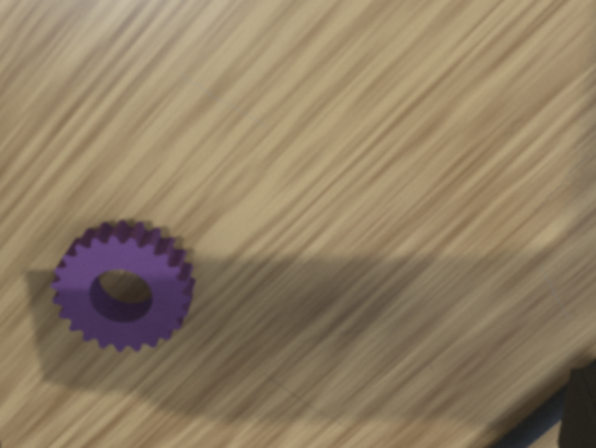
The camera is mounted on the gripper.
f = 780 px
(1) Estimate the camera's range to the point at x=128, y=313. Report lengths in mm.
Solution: 162 millimetres
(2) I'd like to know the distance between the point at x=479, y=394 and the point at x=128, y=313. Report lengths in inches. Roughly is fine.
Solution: 3 inches
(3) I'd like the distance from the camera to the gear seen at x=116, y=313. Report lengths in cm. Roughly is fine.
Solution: 16 centimetres
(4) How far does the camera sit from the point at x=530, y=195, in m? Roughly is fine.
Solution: 0.15 metres
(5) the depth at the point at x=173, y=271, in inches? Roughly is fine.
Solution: 6 inches
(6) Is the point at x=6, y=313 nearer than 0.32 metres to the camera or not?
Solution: yep
